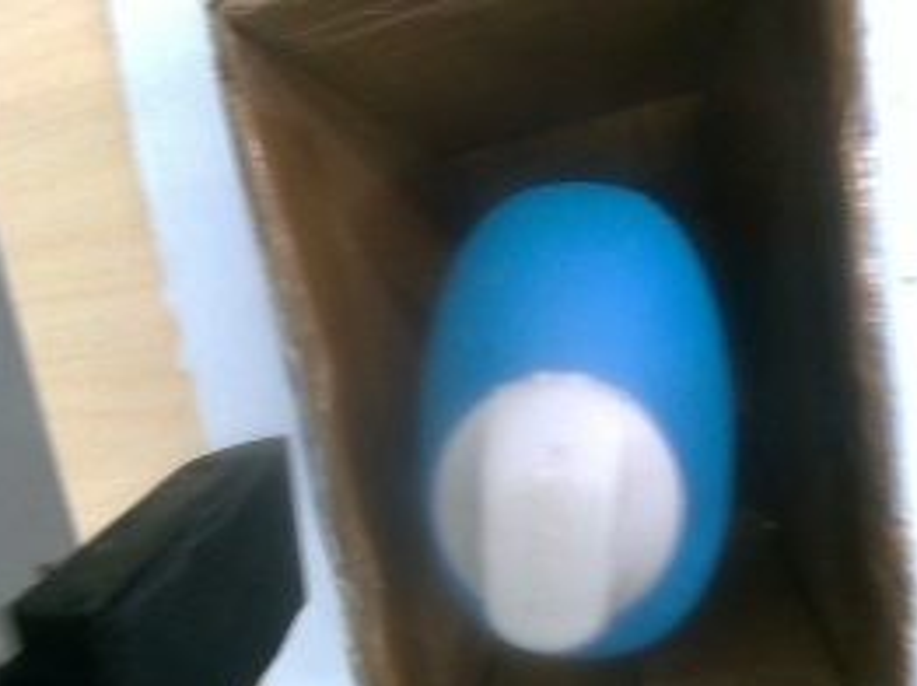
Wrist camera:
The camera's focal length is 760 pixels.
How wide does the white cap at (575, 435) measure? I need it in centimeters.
3.2 centimeters
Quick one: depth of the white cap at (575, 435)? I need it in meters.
0.094 meters
